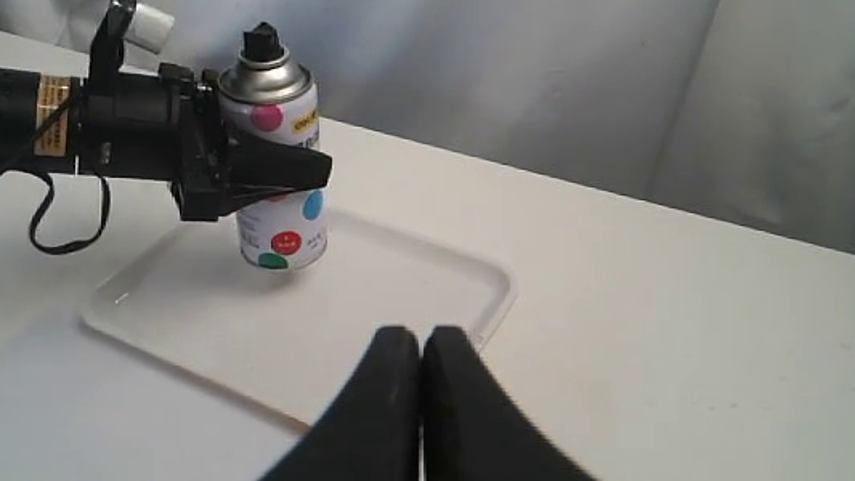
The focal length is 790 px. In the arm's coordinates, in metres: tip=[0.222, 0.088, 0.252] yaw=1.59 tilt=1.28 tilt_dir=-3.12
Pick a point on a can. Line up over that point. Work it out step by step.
Can: pixel (283, 233)
Spot straight below the gripper: below the image
Gap right in the image ≈ -0.074 m
Gap up in the image ≈ 0.316 m
Image right, in the arm's axes = (cos(yaw), sin(yaw)) = (cos(1.59), sin(1.59)) = (-0.019, 1.000)
Image up, in the arm's axes = (-sin(yaw), cos(yaw)) = (-1.000, -0.019)
Move = gap right × image right + gap up × image up = -0.074 × (-0.019, 1.000) + 0.316 × (-1.000, -0.019) = (-0.315, -0.080) m
New position = tip + move = (0.222, 0.088) + (-0.315, -0.080) = (-0.093, 0.008) m
Distance to move = √((-0.315)² + (-0.080)²) = 0.325 m
Already lined up (within 0.02 m)? 0.325 ≥ 0.02, so no
